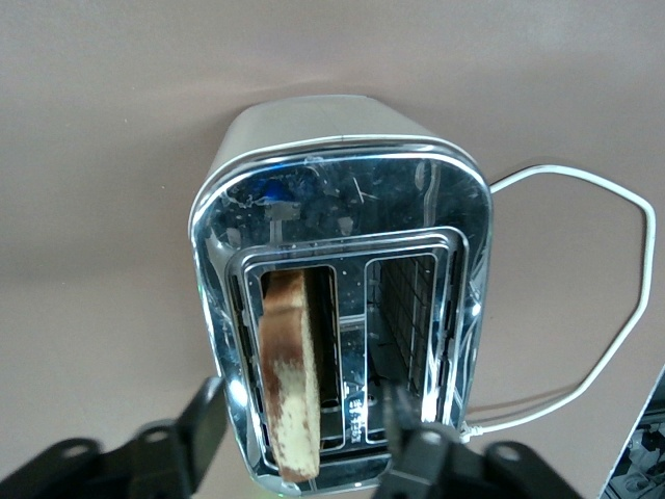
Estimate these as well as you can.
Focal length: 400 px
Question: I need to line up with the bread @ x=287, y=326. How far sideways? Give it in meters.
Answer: It's 0.011 m to the left.

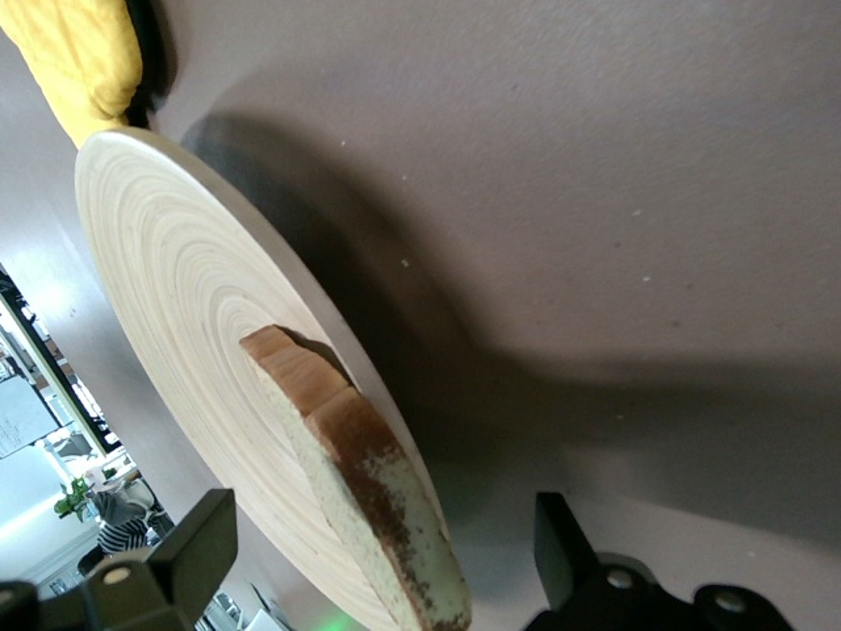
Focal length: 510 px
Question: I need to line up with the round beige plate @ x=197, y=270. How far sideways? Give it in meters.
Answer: It's 0.107 m to the left.

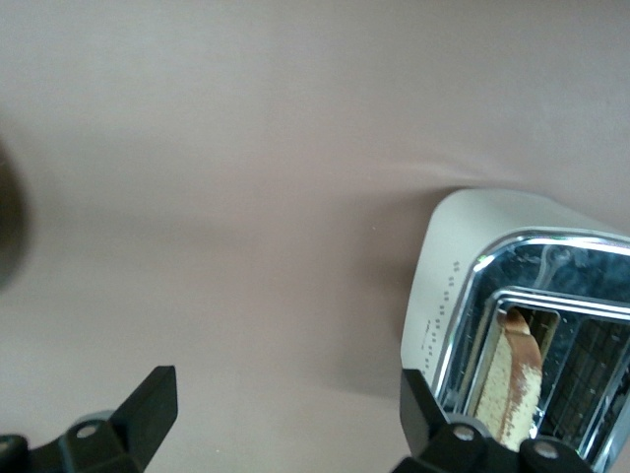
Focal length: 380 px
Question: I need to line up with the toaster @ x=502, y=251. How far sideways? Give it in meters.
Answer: It's 0.140 m to the right.

